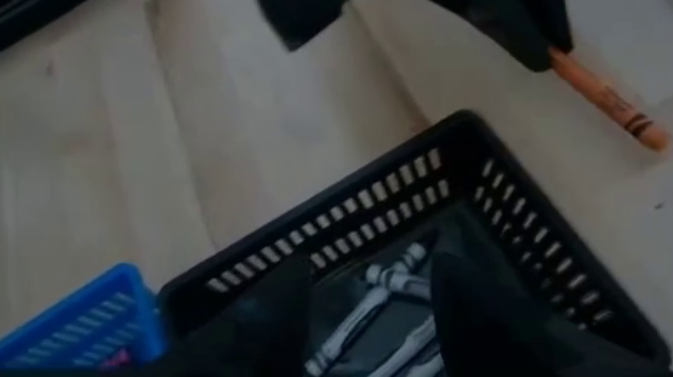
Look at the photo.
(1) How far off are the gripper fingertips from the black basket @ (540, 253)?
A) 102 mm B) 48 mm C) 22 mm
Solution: A)
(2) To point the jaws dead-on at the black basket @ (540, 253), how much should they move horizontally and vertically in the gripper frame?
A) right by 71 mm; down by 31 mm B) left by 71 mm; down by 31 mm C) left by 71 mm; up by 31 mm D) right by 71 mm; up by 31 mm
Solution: A)
